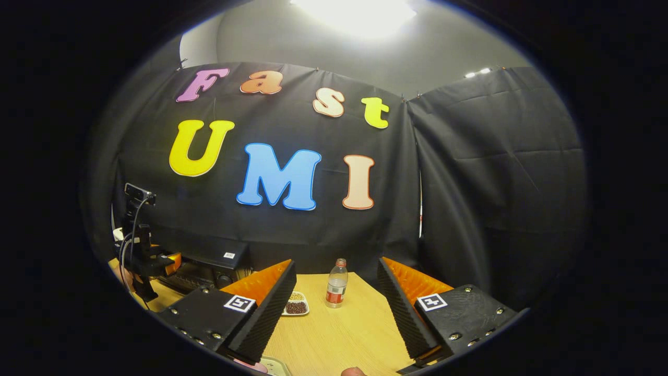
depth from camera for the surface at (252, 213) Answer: about 0.629 m
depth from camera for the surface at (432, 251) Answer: about 0.786 m
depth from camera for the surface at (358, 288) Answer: about 0.583 m
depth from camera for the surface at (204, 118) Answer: about 0.556 m
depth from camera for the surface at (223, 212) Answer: about 0.583 m
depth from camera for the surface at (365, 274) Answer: about 0.779 m
